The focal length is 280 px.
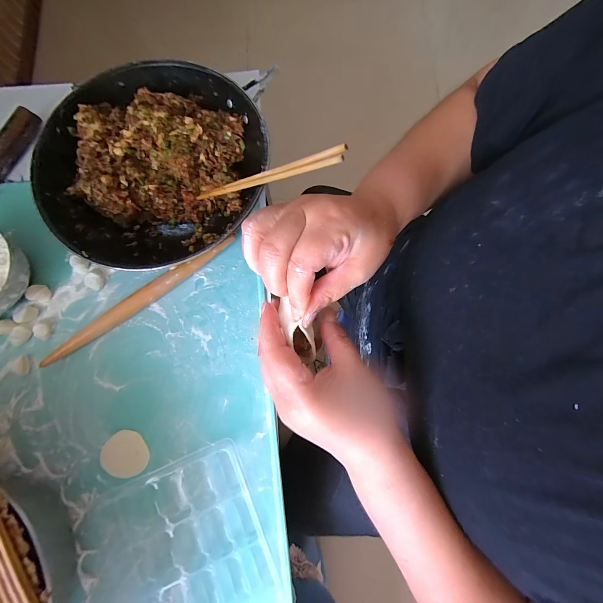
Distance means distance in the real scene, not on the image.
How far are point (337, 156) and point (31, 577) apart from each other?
0.51 metres

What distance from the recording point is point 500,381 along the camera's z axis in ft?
0.53

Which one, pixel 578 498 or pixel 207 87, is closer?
pixel 578 498

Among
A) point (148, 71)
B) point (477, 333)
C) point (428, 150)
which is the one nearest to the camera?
point (477, 333)

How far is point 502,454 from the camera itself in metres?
0.15

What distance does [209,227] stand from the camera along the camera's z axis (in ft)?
1.50

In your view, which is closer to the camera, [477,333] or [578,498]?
[578,498]

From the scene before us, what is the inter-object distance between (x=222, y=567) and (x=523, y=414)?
415 mm

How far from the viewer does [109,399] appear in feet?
1.36

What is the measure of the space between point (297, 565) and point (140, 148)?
904 mm

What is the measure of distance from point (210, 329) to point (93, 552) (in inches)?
12.77

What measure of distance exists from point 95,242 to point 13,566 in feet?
1.18

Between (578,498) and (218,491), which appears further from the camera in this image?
(218,491)

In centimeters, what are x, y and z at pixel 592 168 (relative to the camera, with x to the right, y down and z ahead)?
(15.4, -7.0, 14.3)

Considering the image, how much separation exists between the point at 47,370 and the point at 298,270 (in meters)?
0.47

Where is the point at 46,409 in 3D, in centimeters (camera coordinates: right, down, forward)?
(-36.8, 15.7, 41.6)

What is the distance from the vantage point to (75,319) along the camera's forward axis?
441 mm

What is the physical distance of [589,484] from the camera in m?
0.12

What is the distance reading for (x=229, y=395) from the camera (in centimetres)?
40.9

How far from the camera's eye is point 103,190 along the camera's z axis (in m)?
0.41

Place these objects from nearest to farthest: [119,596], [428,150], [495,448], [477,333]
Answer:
[495,448]
[477,333]
[428,150]
[119,596]

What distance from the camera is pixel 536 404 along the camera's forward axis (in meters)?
0.14

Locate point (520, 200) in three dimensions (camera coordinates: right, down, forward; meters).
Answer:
(0.136, -0.062, 0.168)
